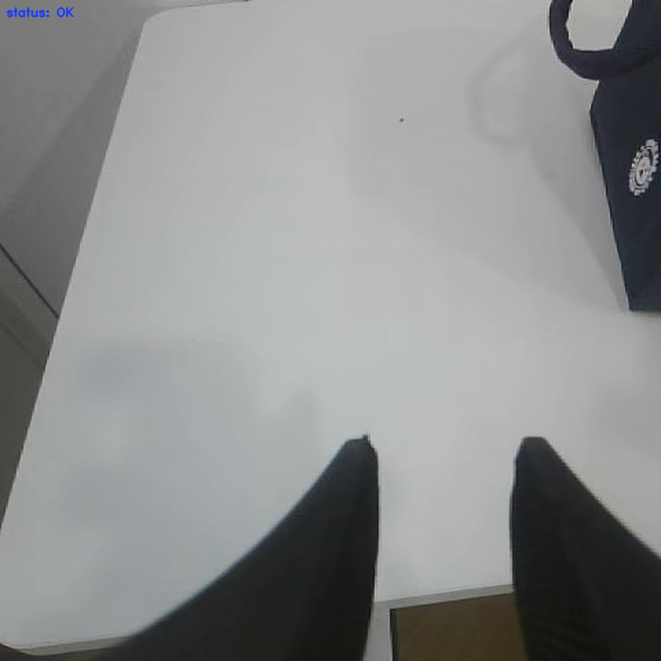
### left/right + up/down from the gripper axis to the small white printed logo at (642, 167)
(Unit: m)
right by 0.131 metres, up by 0.003 metres

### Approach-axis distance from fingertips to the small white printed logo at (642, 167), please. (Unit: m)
0.343 metres

